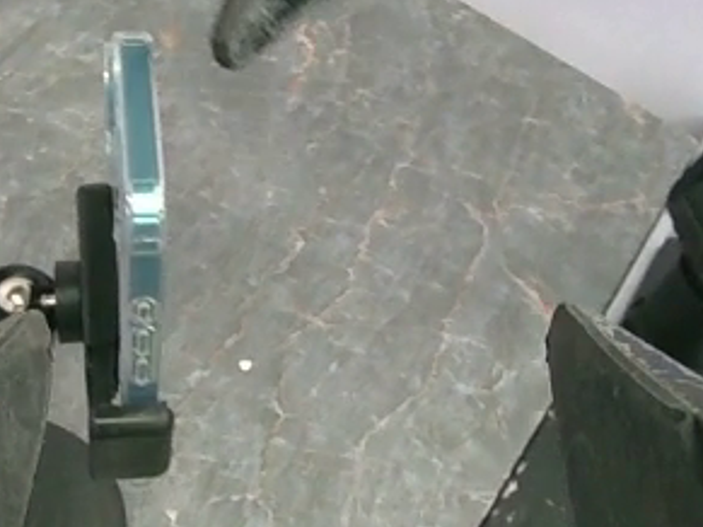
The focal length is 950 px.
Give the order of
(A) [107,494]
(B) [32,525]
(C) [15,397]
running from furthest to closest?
(A) [107,494] → (B) [32,525] → (C) [15,397]

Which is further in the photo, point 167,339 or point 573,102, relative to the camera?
point 573,102

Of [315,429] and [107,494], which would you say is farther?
[315,429]

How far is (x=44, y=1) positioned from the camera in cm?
68.1

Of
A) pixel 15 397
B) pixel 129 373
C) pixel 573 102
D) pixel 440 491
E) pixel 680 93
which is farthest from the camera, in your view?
pixel 680 93

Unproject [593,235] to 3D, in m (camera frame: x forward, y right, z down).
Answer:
(0.688, 0.173, -0.021)

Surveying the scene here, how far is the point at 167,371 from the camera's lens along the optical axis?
0.506m

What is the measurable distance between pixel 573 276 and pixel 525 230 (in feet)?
0.152

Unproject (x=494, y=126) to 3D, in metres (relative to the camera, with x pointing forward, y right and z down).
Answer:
(0.740, 0.111, -0.107)

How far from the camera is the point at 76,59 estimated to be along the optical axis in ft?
2.129

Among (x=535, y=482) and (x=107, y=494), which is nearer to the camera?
(x=107, y=494)

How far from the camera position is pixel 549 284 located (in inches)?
25.20

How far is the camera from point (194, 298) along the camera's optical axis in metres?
0.543

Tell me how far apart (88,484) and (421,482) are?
174mm

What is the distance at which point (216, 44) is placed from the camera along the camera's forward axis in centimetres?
23.0

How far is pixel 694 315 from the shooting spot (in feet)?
1.888

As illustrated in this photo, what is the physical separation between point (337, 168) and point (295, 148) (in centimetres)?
3.2

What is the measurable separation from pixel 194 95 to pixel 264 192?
99mm

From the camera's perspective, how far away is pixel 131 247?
220mm

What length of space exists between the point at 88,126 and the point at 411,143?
0.233 meters

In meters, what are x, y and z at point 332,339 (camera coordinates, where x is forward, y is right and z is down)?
(0.553, -0.012, 0.044)

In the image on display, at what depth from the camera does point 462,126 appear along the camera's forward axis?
0.728 metres

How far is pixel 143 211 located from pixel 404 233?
42.3 centimetres
